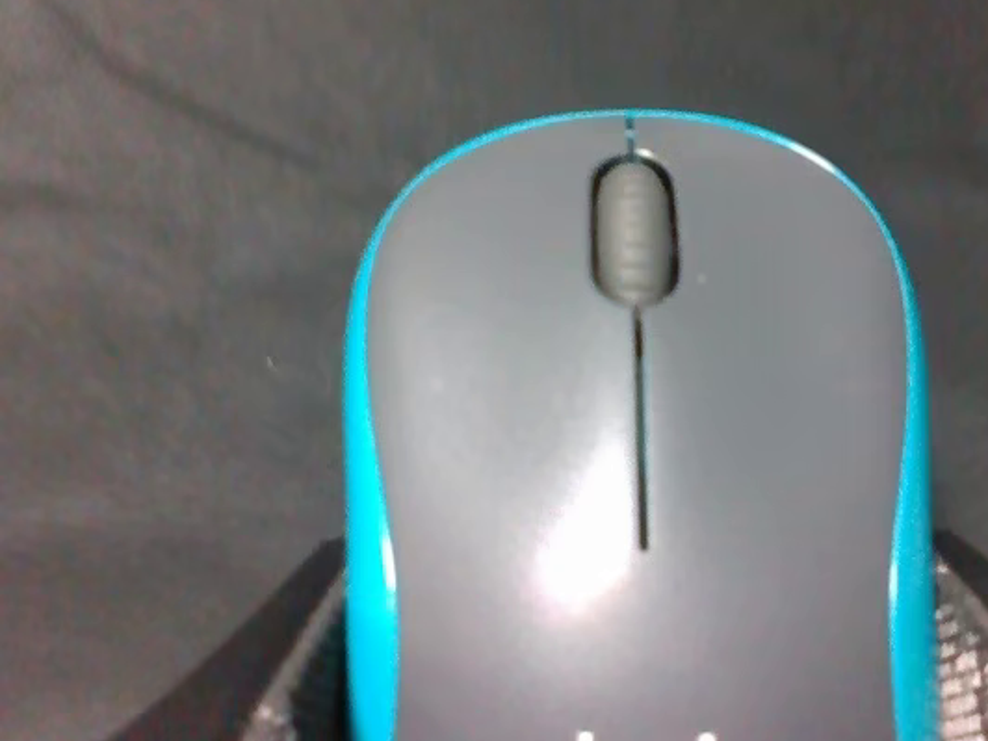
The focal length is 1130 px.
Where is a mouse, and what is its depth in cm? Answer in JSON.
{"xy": [637, 396], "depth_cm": 10.2}
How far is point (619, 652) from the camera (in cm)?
9.3
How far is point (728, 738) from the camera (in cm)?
9.2
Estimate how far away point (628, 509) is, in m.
0.10
